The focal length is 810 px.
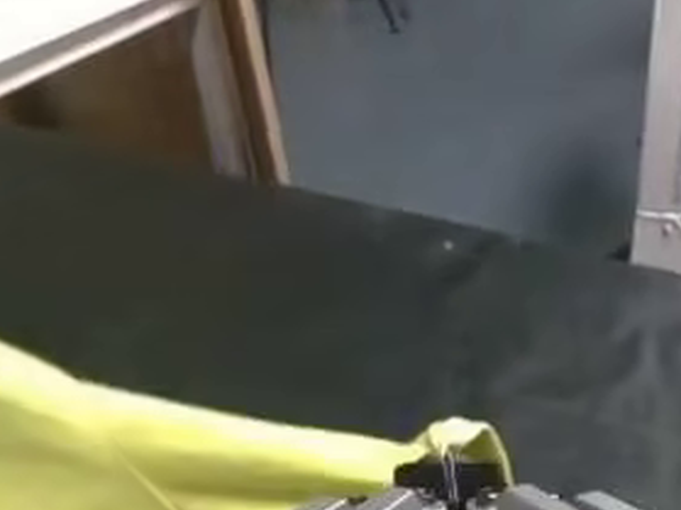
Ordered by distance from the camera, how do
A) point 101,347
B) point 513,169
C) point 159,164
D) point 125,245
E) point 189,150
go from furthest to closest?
point 513,169, point 189,150, point 159,164, point 125,245, point 101,347

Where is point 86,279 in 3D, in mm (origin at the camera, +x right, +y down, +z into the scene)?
(-155, 16, 511)

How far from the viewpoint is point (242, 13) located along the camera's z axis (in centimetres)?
115.6

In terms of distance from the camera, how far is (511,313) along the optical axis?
1.434 ft

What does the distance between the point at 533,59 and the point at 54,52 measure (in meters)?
2.231

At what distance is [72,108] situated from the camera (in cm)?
154.9

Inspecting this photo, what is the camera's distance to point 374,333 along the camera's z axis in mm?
437

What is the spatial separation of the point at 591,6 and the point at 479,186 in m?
1.597

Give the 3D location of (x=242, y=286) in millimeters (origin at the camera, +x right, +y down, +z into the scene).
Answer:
(-57, 19, 487)

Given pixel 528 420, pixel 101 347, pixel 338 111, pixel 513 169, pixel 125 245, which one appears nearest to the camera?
pixel 528 420

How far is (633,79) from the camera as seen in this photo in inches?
105.97

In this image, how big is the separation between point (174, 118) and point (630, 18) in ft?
7.895

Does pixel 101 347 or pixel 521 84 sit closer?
pixel 101 347

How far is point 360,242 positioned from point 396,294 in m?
0.060

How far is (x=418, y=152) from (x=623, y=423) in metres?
2.074

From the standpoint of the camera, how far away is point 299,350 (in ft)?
1.419

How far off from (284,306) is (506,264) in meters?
0.133

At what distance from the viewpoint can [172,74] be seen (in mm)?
1363

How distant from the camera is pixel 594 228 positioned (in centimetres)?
196.2

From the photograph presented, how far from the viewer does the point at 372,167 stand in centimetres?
235.3

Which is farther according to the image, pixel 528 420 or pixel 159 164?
pixel 159 164

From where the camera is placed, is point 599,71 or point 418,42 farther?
point 418,42

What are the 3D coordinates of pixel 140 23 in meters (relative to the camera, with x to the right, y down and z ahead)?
(-0.269, -0.315, 1.131)
